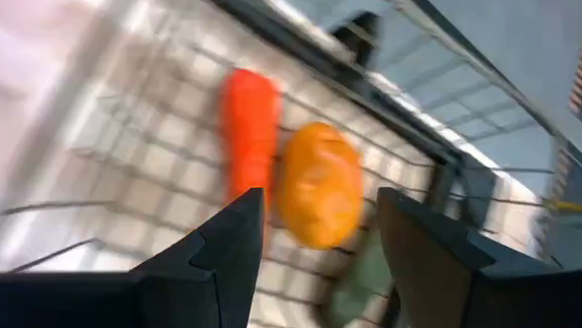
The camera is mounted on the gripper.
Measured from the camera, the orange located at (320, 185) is 0.229 m away.
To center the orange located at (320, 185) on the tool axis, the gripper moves 0.005 m right and 0.048 m down.
